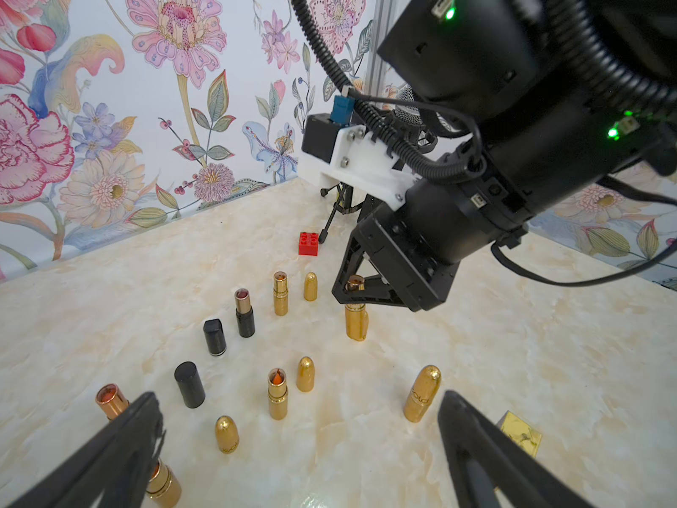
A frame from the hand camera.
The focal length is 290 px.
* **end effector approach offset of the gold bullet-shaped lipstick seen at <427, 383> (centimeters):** 11
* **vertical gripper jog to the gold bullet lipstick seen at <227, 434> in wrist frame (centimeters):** 16 down
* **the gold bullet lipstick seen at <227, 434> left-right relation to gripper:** left
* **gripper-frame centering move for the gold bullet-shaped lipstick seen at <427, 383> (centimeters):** 11 right; 12 down
